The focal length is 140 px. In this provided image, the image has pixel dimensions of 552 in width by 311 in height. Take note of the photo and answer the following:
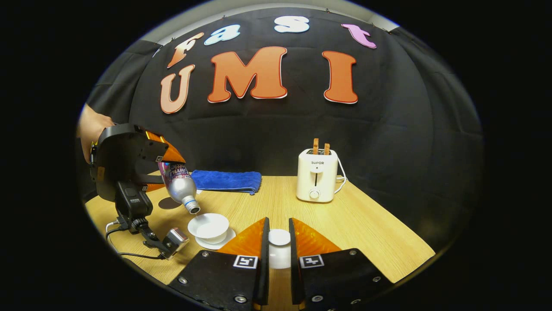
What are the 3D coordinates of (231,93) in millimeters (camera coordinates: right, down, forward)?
(-214, -353, 559)

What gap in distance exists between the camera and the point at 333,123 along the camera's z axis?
561mm

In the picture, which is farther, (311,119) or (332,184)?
(311,119)

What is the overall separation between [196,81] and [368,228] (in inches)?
38.93

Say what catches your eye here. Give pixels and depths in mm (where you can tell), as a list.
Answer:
- bottle (180, 185)
- folded blue towel (226, 180): 573 mm
- cream toaster (318, 175): 392 mm
- wooden table (366, 229): 242 mm
- coaster (168, 203): 348 mm
- white teacup lid (279, 239)

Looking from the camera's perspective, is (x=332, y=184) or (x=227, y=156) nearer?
(x=332, y=184)

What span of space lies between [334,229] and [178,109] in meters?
0.926

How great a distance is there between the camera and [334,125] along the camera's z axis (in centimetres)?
56.4

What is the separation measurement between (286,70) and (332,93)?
0.236 metres

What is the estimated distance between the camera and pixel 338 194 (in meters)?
0.460

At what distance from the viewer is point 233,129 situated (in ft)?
2.032

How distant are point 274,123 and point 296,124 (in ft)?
0.314

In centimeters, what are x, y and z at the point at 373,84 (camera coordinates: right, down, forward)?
(46.4, -40.5, 43.6)

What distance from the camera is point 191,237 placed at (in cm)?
21.8

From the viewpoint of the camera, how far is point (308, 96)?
52.9cm

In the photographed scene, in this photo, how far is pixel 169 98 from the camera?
0.567 meters

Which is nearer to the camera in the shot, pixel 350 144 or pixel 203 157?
pixel 350 144

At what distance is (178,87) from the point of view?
54.3 cm
